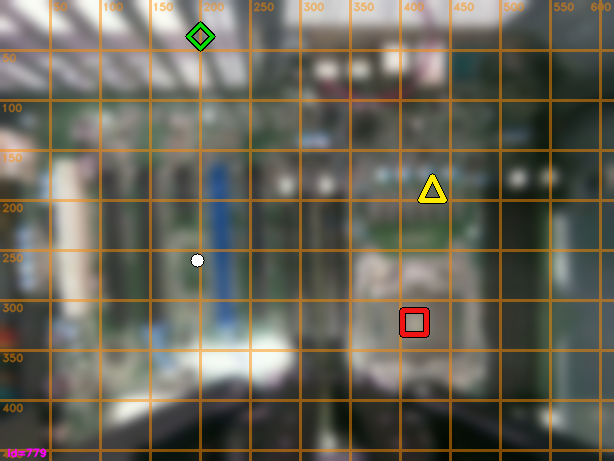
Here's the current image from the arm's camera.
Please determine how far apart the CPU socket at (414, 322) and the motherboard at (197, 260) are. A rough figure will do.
My estimate is 5 in.
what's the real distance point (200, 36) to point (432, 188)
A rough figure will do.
Roughly 6 in in a straight line.
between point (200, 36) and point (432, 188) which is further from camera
Point (432, 188) is farther.
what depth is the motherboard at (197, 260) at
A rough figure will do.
I'd say 9 in.
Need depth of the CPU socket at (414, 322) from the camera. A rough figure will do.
9 in, roughly.
